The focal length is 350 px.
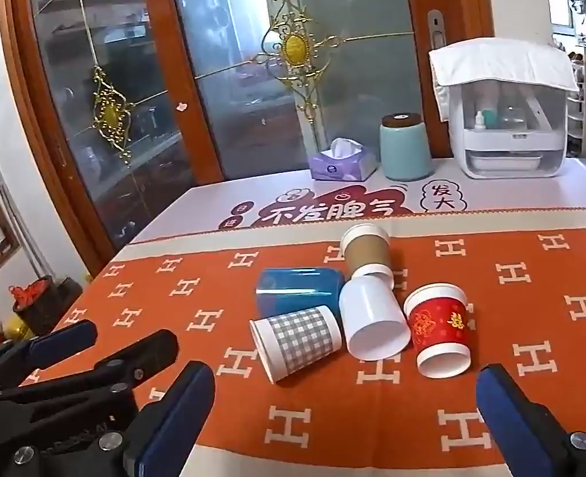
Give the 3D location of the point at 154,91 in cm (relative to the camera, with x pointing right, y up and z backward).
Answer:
(-48.7, 50.8, -106.0)

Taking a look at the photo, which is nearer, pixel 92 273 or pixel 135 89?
pixel 135 89

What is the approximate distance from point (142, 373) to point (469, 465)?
0.27 m

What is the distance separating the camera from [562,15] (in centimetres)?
210.7

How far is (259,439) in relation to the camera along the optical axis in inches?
12.28

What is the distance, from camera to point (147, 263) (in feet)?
2.34

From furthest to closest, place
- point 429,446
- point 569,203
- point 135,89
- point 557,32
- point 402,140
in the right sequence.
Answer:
point 557,32
point 135,89
point 402,140
point 569,203
point 429,446

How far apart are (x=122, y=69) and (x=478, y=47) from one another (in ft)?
3.81

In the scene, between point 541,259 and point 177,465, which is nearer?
point 177,465

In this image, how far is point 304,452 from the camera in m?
0.29

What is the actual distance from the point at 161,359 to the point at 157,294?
0.47 m

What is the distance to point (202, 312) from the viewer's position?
0.52 metres

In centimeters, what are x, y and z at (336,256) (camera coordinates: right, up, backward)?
(6.9, -2.8, -55.4)

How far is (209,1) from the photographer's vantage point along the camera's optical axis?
790 millimetres

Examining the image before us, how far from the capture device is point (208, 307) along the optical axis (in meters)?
0.52

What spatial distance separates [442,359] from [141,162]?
1903 millimetres

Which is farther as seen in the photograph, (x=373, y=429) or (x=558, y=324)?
(x=558, y=324)

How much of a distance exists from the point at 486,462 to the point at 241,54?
993 millimetres

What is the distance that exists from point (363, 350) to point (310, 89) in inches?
28.76

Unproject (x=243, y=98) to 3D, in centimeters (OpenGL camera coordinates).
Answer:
(-14.9, 39.4, -92.6)

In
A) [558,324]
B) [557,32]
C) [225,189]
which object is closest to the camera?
[558,324]

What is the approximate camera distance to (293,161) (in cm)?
100.7

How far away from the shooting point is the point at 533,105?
55.7cm
